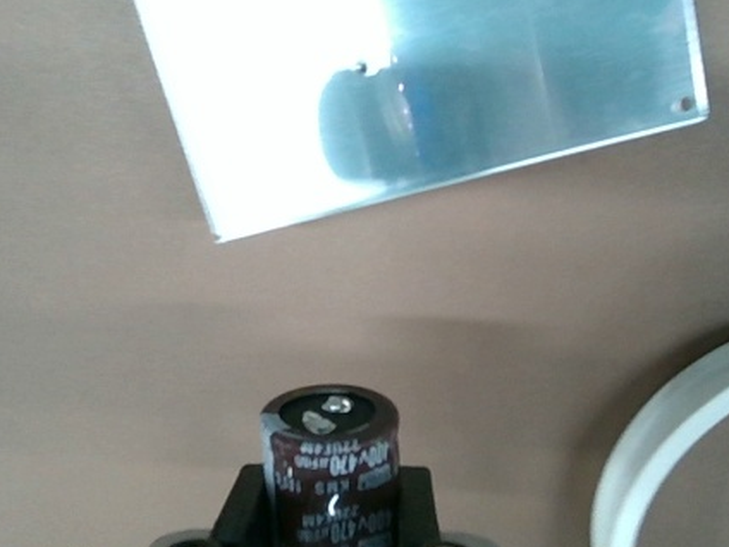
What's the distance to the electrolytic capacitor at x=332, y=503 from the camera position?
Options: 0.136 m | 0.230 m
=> 0.136 m
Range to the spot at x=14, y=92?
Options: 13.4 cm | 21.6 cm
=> 21.6 cm
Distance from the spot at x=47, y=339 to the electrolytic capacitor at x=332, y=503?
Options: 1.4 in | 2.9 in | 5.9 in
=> 5.9 in
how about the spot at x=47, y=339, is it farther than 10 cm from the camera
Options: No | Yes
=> Yes
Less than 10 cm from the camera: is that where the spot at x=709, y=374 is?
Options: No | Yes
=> No
